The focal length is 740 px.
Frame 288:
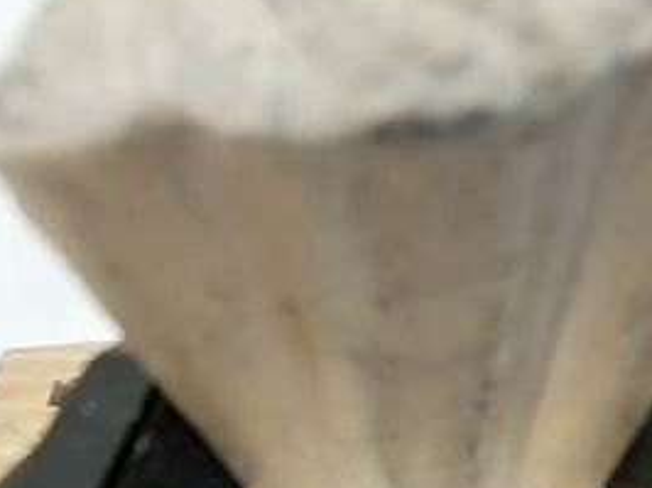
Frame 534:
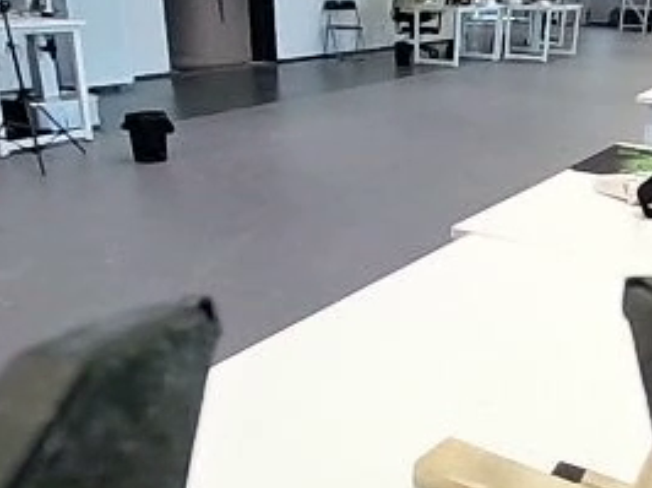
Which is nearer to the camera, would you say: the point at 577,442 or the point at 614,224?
the point at 577,442
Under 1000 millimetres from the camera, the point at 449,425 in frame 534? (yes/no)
yes
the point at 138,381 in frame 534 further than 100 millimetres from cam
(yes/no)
no
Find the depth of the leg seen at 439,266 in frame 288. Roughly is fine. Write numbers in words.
fifty-two millimetres
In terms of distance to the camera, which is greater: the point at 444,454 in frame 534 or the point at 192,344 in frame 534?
the point at 444,454 in frame 534
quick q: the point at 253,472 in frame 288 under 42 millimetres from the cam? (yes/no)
no
